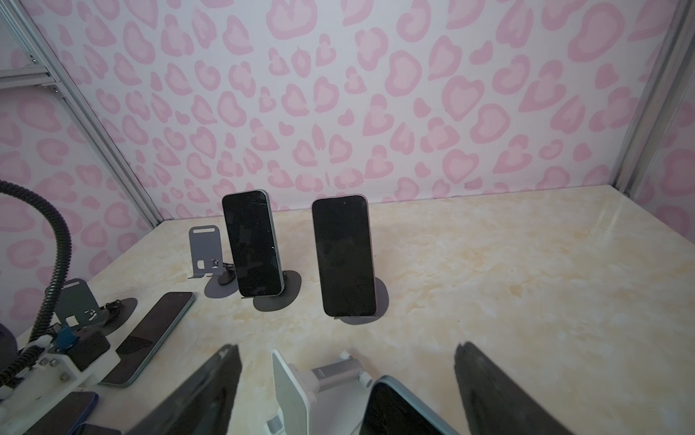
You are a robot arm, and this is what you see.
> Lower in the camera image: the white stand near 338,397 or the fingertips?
The white stand near 338,397 is lower in the camera image.
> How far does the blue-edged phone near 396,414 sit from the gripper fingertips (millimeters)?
76 millimeters away.
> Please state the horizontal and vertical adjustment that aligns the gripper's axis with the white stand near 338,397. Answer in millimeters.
Move the gripper 5 millimeters left and 202 millimeters down.
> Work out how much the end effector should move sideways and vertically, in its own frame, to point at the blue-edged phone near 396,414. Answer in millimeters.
It's 30 millimeters right and 68 millimeters down.
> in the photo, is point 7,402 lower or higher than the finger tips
Point 7,402 is lower in the photo.
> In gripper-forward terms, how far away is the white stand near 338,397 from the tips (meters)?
Looks like 0.096 meters.
